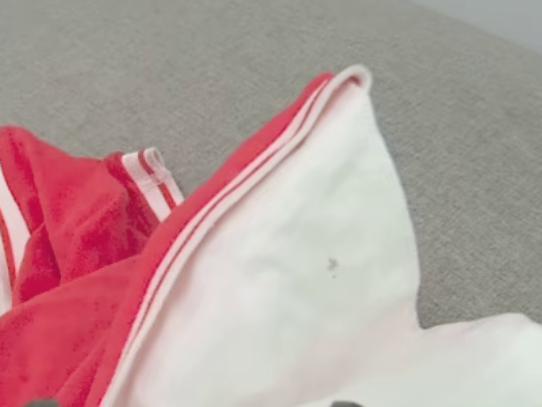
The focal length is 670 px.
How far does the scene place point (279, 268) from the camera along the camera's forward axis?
14.4 cm

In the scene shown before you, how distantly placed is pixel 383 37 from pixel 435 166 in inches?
4.70

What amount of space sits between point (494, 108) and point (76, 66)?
0.225 metres

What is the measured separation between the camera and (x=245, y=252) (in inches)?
5.59

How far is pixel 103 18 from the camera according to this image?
42.8 centimetres

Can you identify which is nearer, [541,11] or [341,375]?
[341,375]

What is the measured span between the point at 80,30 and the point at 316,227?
12.56 inches

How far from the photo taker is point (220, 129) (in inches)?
13.32

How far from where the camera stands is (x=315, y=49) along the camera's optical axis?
1.289 feet

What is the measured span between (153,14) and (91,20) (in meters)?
0.039

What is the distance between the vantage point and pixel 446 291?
26.3 cm

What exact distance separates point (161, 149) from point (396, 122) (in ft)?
0.373

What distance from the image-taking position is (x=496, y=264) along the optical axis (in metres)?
0.274

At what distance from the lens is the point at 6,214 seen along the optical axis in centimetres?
26.3

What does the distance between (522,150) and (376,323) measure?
0.654 feet

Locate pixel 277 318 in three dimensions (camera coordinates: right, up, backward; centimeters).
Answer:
(0.1, -2.5, -14.2)

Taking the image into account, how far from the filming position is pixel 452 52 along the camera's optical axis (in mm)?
397

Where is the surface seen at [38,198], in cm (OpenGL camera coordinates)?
(-9.3, 0.3, -26.2)

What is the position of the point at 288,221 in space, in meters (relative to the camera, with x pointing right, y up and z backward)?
(0.004, -0.004, -0.147)
